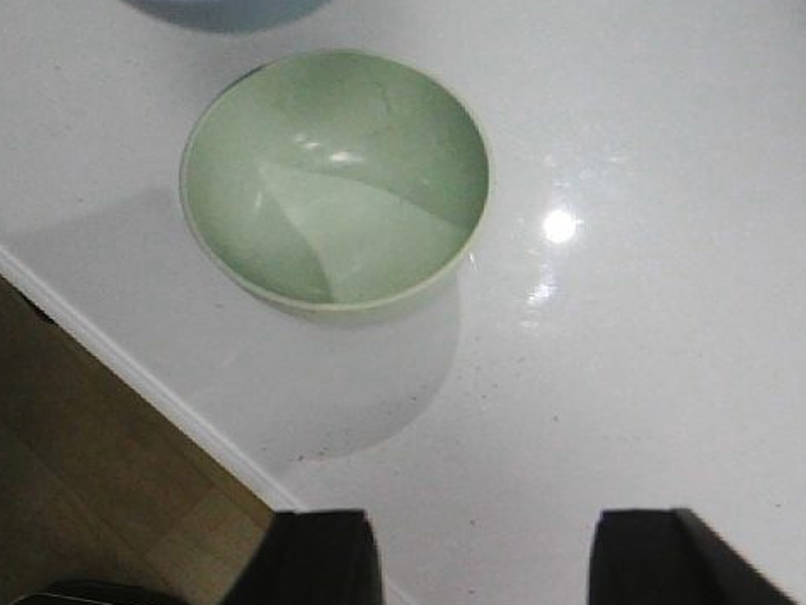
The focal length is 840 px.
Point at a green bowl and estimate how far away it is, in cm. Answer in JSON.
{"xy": [336, 188], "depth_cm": 41.3}
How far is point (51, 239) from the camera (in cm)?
40.5
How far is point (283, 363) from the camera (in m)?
0.39
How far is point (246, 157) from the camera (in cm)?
38.3
